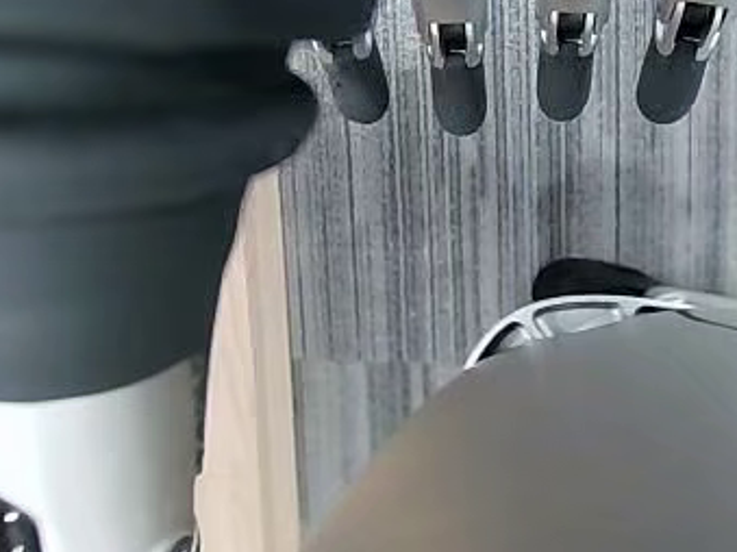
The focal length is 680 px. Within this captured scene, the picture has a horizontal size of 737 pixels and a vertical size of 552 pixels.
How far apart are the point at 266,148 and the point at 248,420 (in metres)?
0.571

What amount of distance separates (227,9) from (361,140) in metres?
0.565

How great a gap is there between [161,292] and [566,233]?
1.710ft

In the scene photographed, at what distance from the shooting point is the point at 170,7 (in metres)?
0.050

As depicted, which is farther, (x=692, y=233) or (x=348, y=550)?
(x=692, y=233)

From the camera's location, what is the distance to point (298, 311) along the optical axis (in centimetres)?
65.0

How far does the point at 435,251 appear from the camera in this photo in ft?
1.950

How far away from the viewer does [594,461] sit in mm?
77

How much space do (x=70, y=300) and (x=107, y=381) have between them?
0.010 meters

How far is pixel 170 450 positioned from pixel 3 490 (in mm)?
15

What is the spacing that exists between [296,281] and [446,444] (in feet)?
1.851

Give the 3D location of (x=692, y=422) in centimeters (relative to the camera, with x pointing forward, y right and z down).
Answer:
(8.1, 4.0, 1.8)

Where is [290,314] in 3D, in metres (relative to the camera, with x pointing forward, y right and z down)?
(0.653, -0.072, 0.036)

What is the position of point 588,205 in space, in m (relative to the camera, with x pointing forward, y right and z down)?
(0.543, 0.179, -0.058)

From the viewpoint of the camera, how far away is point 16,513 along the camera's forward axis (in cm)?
7.0

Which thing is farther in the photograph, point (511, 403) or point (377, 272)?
point (377, 272)

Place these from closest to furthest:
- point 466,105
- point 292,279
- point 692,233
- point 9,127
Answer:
1. point 9,127
2. point 466,105
3. point 692,233
4. point 292,279

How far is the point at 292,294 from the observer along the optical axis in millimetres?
650

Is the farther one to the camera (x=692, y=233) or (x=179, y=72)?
(x=692, y=233)

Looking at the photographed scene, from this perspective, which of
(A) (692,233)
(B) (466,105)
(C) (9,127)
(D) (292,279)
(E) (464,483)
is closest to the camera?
(C) (9,127)

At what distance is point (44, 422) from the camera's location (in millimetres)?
66

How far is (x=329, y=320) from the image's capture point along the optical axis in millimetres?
639

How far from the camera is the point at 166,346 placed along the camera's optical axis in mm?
69
